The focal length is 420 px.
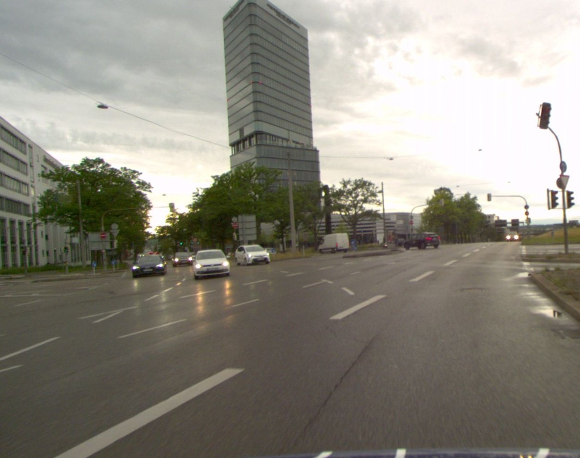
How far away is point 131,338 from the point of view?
869cm

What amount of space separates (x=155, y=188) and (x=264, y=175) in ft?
56.5

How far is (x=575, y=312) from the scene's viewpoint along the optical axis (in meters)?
6.36

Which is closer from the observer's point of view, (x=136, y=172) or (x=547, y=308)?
(x=547, y=308)

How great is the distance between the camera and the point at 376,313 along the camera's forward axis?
8.56m

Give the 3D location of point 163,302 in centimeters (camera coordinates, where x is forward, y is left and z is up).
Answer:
(1410, 352, -223)

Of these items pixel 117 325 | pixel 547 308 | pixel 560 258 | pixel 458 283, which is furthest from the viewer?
pixel 560 258

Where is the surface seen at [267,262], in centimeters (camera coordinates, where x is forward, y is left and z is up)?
(3474, 125, -266)

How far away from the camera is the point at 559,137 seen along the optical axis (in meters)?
17.2

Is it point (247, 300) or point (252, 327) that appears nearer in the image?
point (252, 327)

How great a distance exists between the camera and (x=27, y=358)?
7.93 metres

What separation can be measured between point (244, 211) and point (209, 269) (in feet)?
126

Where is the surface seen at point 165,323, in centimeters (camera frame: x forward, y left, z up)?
(1013, 247, -205)

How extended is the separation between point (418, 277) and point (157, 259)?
22.7 m

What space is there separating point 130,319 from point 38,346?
236 centimetres

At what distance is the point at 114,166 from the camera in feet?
218

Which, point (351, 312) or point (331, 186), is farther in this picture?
point (331, 186)

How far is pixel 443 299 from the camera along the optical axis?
9.37 metres

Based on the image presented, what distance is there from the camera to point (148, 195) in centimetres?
7685

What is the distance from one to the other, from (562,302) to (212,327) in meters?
6.89

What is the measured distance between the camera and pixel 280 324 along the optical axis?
8.55 metres

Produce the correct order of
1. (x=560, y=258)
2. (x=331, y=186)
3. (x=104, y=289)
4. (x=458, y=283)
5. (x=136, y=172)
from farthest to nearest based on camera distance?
(x=331, y=186), (x=136, y=172), (x=104, y=289), (x=560, y=258), (x=458, y=283)

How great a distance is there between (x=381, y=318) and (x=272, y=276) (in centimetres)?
1273
